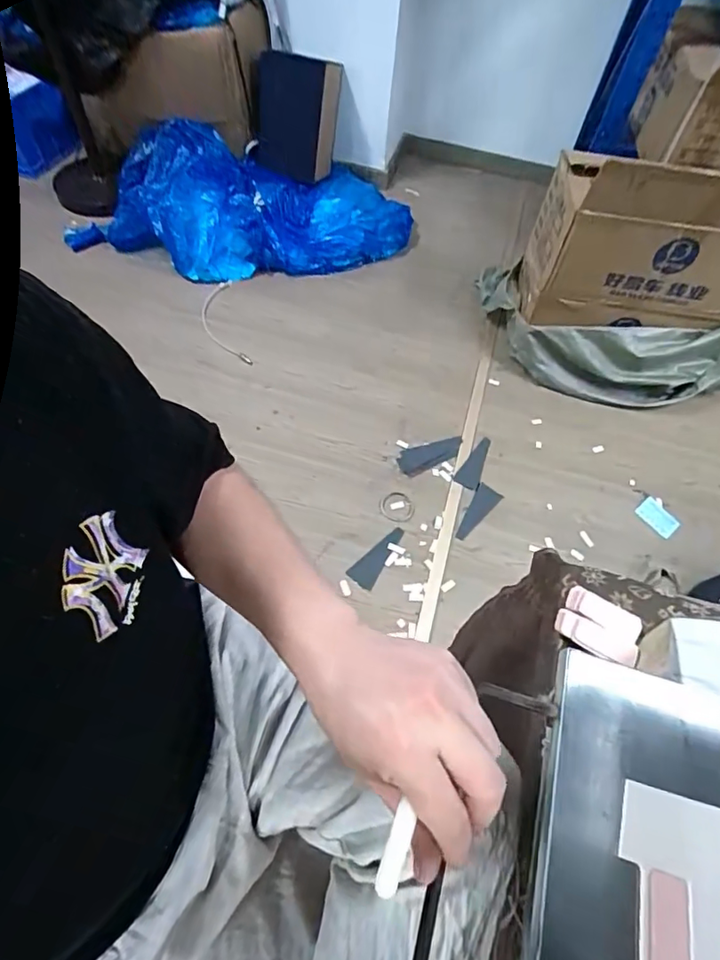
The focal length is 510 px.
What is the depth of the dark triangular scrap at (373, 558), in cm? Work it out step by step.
Opposite edges: (401, 528), (356, 583)
True span ≈ 17.9 cm
Span in the image = √((401 − 356)² + (583 − 528)²) = 71 px
Depth = focal length × true span / span in the image = 510 × 17.9 / 71 = 128.6 cm
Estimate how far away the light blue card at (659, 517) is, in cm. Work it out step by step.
Opposite edges: (640, 501), (674, 533)
True span ≈ 12.6 cm
Span in the image = √((674 − 640)² + (533 − 501)²) = 47 px
Depth = focal length × true span / span in the image = 510 × 12.6 / 47 = 136.7 cm
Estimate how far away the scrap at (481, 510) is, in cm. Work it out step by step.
Opposite edges: (492, 488), (458, 539)
True span ≈ 16.4 cm
Span in the image = √((492 − 458)² + (539 − 488)²) = 61 px
Depth = focal length × true span / span in the image = 510 × 16.4 / 61 = 137.1 cm
